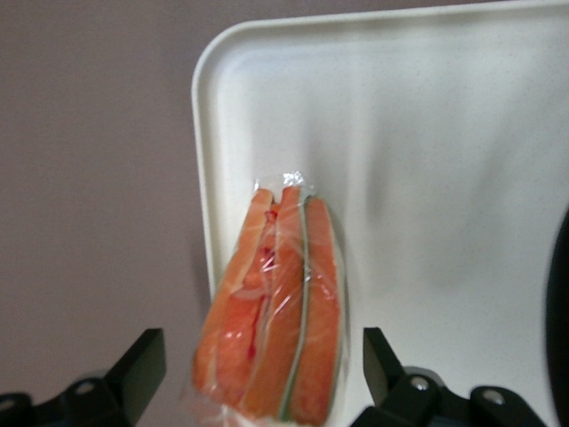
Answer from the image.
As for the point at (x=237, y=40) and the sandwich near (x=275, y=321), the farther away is the point at (x=237, y=40).
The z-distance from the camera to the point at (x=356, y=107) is 17.4 cm.
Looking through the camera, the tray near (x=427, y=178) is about 17.8 cm away.
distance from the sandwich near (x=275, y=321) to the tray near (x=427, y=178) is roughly 11.0 cm
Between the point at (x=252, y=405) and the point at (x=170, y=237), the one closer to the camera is the point at (x=252, y=405).
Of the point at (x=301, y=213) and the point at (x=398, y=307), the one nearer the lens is the point at (x=301, y=213).
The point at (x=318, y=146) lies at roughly 18.1 cm from the camera.
